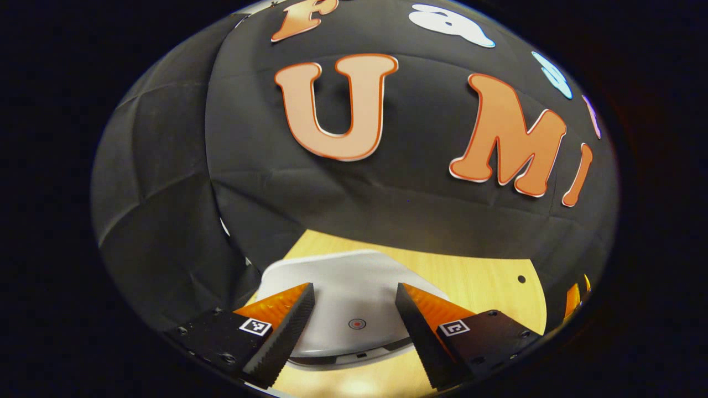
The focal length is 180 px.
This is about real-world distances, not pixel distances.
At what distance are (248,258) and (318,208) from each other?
1.661 feet

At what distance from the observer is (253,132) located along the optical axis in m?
0.403

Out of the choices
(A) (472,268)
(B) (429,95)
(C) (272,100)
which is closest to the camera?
(B) (429,95)

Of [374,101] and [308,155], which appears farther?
[308,155]

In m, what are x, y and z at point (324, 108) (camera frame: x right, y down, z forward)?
(-0.066, -0.242, 0.343)

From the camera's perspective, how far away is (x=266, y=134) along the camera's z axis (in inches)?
15.87

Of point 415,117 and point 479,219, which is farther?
point 479,219

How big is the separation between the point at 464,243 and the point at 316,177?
1.713ft

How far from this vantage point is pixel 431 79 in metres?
0.246

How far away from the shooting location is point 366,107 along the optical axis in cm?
31.8

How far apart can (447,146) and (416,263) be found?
16.36 inches

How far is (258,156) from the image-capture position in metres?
0.446

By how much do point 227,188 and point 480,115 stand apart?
2.634 ft

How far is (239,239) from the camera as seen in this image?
63.8 centimetres

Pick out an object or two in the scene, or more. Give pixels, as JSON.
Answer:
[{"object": "lid", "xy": [343, 271]}]

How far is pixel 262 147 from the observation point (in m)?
0.427

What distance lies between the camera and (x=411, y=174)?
39.2 centimetres

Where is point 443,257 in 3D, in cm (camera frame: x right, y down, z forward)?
(32.0, 22.1, 54.1)
